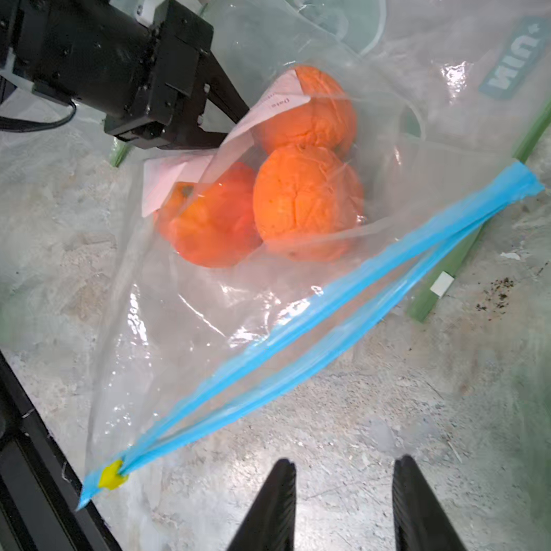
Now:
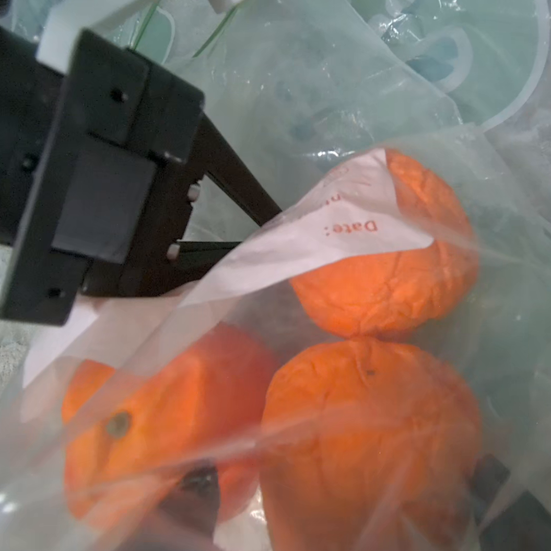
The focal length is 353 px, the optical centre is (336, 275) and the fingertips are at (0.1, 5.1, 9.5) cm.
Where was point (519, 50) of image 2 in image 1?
[371, 14]
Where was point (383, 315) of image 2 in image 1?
[313, 139]
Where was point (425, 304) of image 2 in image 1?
[331, 131]
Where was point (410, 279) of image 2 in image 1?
[322, 116]
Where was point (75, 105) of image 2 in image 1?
[169, 25]
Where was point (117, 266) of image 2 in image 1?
[179, 116]
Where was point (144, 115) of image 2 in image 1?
[193, 32]
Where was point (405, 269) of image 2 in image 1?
[318, 111]
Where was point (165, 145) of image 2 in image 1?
[201, 46]
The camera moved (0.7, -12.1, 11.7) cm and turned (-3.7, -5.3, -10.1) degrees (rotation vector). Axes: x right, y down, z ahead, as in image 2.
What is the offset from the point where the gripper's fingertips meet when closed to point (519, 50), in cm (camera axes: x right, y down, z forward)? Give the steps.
Same point in image 1: (371, 14)
Lens distortion: small, but non-square pixels can throw off triangulation
Depth ≈ 17.8 cm
Right of the camera ≈ 9.2 cm
Down from the camera ≈ -10.6 cm
From the fingertips = (right, down, depth) - fingertips = (9.2, -10.6, 17.8) - (0.1, 5.1, 9.5) = (9.1, -15.7, 8.3) cm
Would closing now pinch that exact spot? no
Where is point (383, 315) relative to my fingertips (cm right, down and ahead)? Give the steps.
Same point in image 1: (313, 139)
Lens distortion: small, but non-square pixels can throw off triangulation
Depth ≈ 10.6 cm
Right of the camera = (x - centre x) × depth / focal length = (383 - 336) × 10.6 / 353 = 1.4 cm
Down from the camera = (y - centre y) × depth / focal length = (315 - 275) × 10.6 / 353 = 1.2 cm
From the fingertips = (right, down, depth) - fingertips = (1.4, 1.2, 10.6) - (0.1, 5.1, 9.5) = (1.3, -3.9, 1.1) cm
Would closing now pinch that exact spot? no
